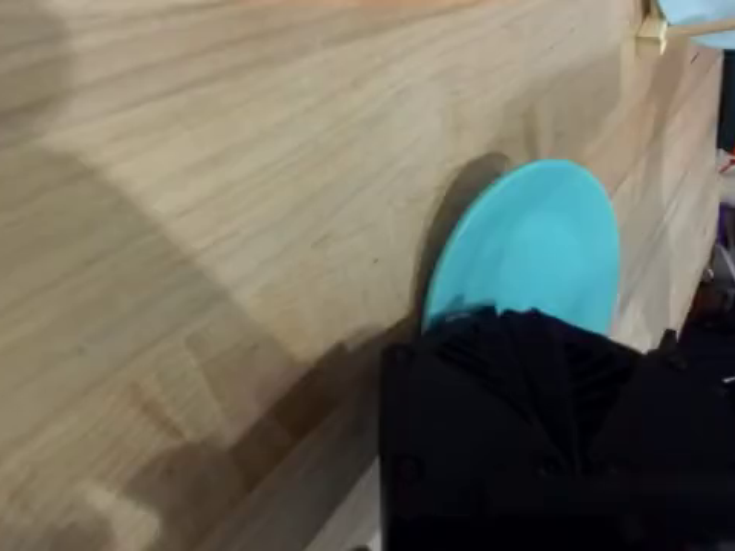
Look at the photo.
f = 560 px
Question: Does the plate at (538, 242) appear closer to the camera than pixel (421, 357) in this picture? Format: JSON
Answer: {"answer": false}

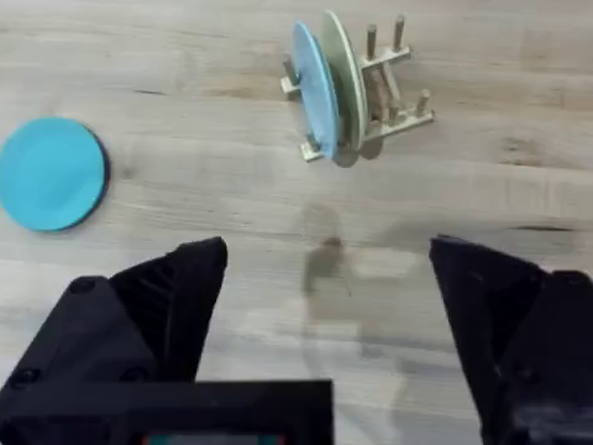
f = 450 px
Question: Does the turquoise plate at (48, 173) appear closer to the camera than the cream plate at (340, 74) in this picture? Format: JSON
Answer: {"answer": false}

